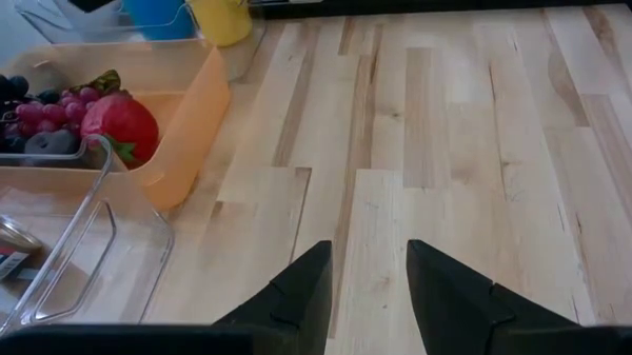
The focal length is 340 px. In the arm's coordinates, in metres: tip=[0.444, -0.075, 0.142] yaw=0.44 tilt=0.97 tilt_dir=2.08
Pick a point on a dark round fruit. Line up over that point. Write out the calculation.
Dark round fruit: at (19, 83)
Going straight down, the gripper lands at: (378, 350)
Offset right in the image: about -0.362 m
Offset up in the image: about 0.252 m
Image right, in the arm's axes = (cos(yaw), sin(yaw)) = (cos(0.44), sin(0.44)) = (0.905, 0.426)
Image up, in the arm's axes = (-sin(yaw), cos(yaw)) = (-0.426, 0.905)
Move = offset right * image right + offset up * image up = -0.362 * (0.905, 0.426) + 0.252 * (-0.426, 0.905) = (-0.435, 0.074) m
Goal = tip + move = (0.444, -0.075) + (-0.435, 0.074) = (0.009, -0.001) m
Length of the move = sqrt((-0.435)^2 + 0.074^2) = 0.441 m
Lined up already (within 0.02 m)? 0.441 >= 0.02, so no
